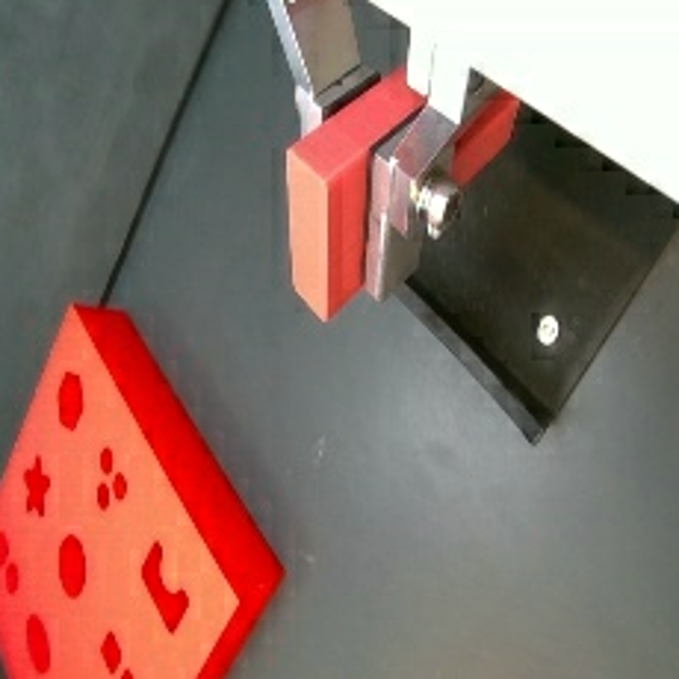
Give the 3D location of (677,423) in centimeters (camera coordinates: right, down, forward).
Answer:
(16.0, 3.0, 21.9)

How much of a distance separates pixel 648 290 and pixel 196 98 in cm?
33.6

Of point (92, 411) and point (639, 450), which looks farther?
point (92, 411)

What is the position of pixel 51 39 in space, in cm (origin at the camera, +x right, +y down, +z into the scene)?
(-21.7, -17.0, 34.3)

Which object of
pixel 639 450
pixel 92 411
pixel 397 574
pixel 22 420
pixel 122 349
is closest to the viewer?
pixel 639 450

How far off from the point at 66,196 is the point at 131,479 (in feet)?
0.63

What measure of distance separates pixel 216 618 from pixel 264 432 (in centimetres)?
9.6

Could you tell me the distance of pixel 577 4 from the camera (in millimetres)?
66

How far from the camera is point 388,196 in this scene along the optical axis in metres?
0.11

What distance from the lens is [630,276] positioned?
225 millimetres

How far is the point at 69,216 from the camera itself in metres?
0.39

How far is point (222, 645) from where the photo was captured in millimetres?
295

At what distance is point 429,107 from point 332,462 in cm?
22.2

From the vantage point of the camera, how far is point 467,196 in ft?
0.86

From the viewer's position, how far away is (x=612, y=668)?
22.7cm

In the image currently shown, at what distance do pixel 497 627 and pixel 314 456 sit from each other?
0.13 metres

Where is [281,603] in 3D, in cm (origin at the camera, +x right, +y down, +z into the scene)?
(-4.0, 13.8, 32.0)

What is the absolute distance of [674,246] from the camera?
0.22 m

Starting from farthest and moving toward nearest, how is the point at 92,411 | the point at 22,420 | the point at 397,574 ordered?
1. the point at 22,420
2. the point at 92,411
3. the point at 397,574

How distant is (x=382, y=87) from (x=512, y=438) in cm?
17.7

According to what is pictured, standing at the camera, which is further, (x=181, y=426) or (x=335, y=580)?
(x=181, y=426)

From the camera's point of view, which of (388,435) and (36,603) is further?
(36,603)

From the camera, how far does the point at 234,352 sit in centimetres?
34.9
